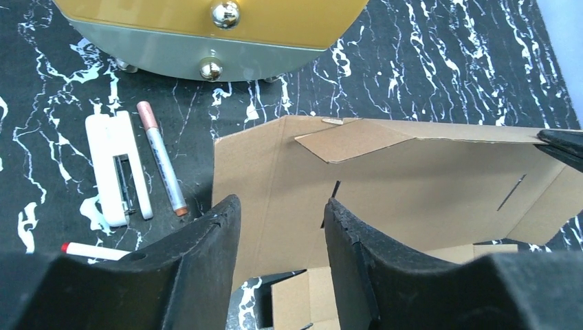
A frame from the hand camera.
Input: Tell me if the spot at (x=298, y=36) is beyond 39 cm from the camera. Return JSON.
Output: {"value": false}
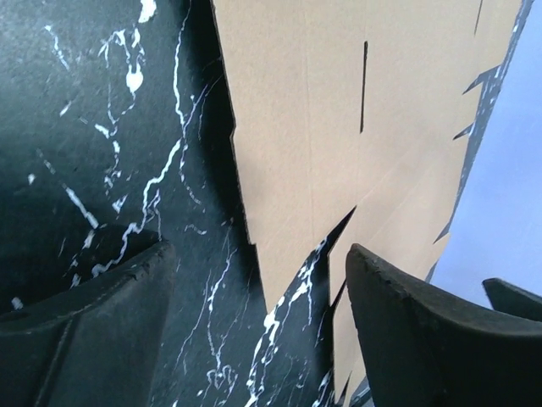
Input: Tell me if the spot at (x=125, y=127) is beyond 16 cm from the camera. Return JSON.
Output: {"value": false}
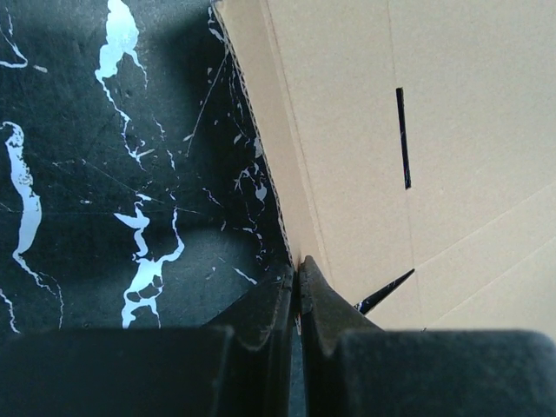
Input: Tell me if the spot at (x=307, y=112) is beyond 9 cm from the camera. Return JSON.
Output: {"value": true}
